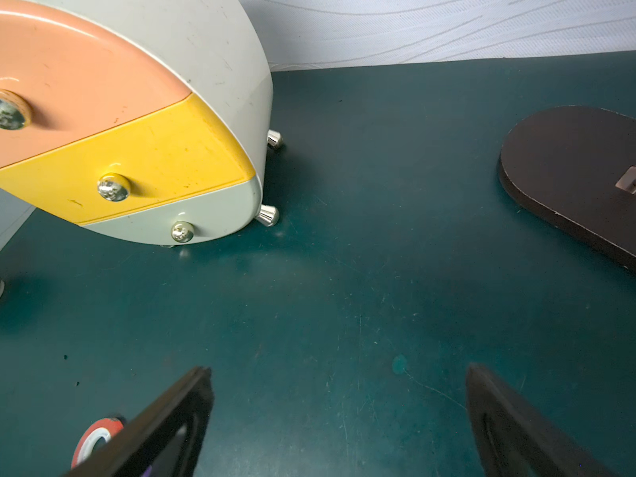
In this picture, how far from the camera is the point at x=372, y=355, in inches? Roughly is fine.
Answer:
The distance between the lens and the point at x=372, y=355 is 10 inches.
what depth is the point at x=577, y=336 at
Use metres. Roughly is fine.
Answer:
Seen from the camera, the point at x=577, y=336 lies at a depth of 0.20 metres.
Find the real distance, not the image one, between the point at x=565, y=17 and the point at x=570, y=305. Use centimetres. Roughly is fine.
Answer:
Taking depth into account, the point at x=565, y=17 and the point at x=570, y=305 are 32 centimetres apart.
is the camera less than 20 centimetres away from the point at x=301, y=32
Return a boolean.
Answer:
False
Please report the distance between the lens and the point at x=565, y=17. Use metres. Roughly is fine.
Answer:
The camera is separated from the point at x=565, y=17 by 0.30 metres.
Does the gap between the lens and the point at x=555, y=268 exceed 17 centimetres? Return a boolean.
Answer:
True
